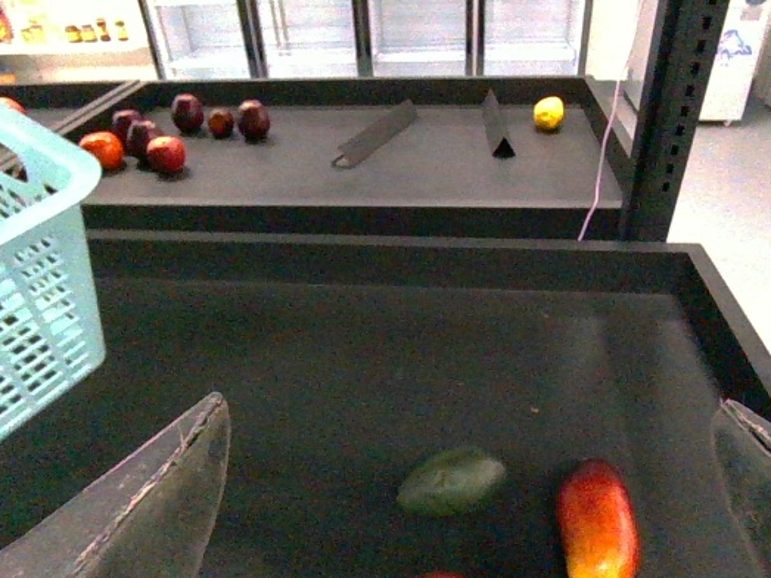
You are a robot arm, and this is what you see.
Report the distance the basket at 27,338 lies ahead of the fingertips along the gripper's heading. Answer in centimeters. 23.8 cm
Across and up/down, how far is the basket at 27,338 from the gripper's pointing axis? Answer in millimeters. left 269 mm; down 151 mm
